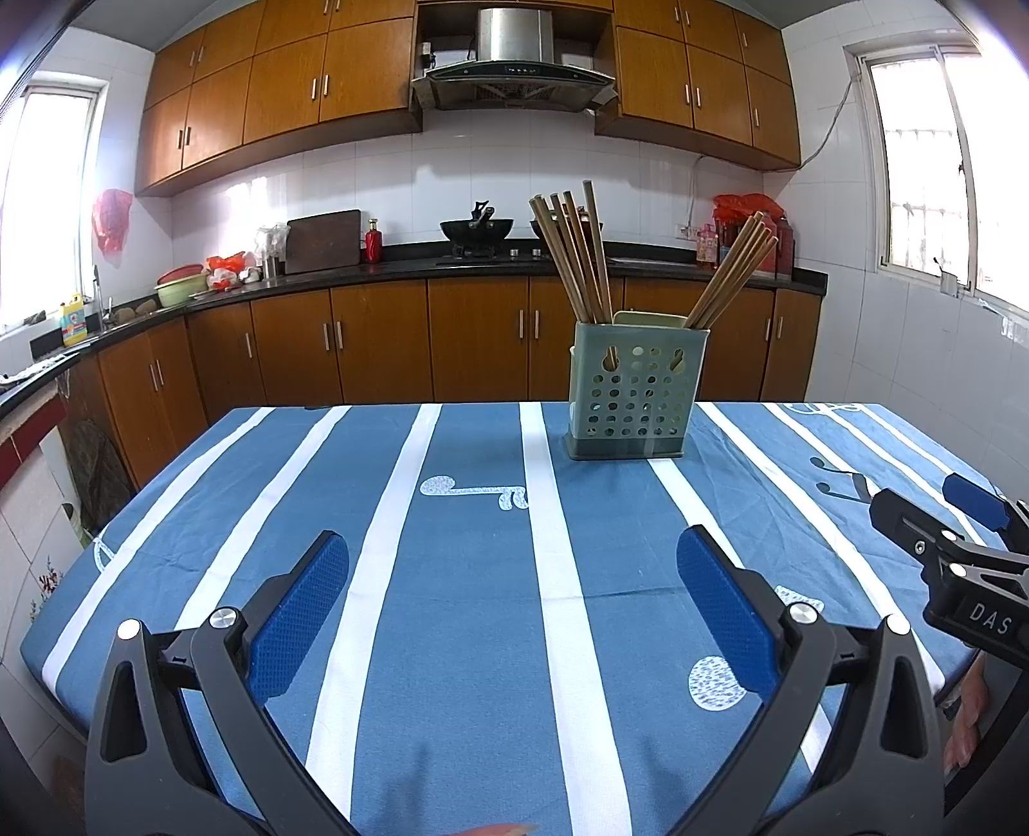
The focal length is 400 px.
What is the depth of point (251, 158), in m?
1.343
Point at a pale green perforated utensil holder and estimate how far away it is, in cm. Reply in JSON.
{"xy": [630, 410], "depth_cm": 37.9}
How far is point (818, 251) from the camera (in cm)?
147.0
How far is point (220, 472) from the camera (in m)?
0.350
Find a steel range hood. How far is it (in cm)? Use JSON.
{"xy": [498, 85], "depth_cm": 125.7}
